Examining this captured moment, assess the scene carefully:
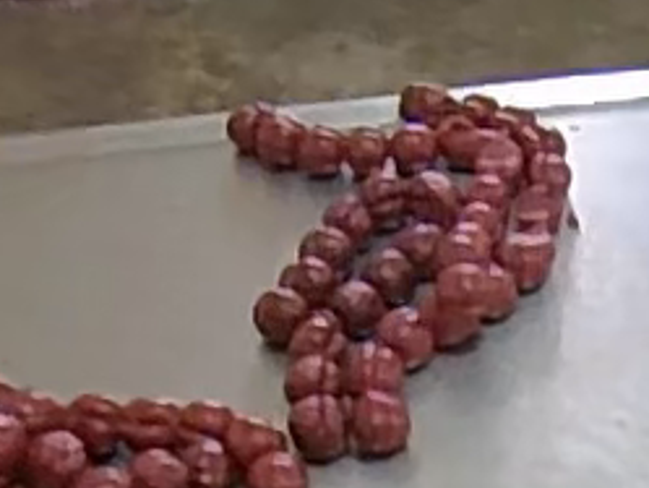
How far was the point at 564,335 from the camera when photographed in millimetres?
953

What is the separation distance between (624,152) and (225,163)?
0.951 feet

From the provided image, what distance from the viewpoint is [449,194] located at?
1013 millimetres

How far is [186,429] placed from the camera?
0.89 meters

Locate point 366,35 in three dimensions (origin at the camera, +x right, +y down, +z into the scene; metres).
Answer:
(0.071, -0.359, 2.646)

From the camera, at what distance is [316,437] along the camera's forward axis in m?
0.88

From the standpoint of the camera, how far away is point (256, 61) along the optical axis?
2657 mm

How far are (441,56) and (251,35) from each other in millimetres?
450

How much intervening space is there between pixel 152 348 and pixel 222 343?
0.199 feet

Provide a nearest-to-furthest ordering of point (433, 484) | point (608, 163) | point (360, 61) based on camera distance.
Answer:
point (433, 484), point (608, 163), point (360, 61)

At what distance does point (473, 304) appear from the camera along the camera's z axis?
0.92m

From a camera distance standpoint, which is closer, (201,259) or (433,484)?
(433,484)

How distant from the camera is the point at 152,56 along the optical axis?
270.0 centimetres

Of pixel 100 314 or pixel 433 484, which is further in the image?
pixel 100 314

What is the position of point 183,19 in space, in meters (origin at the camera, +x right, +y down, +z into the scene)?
(-0.251, -0.401, 2.776)

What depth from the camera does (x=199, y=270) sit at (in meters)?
1.11

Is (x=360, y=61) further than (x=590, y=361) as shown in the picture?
Yes

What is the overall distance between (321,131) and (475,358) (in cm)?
22.7

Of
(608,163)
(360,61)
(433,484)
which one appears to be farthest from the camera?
(360,61)

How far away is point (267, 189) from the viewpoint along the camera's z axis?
1113 millimetres

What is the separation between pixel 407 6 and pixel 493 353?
6.019ft

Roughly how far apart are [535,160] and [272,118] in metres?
0.20

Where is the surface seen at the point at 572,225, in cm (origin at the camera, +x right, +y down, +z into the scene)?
(16.6, -1.2, 102.5)
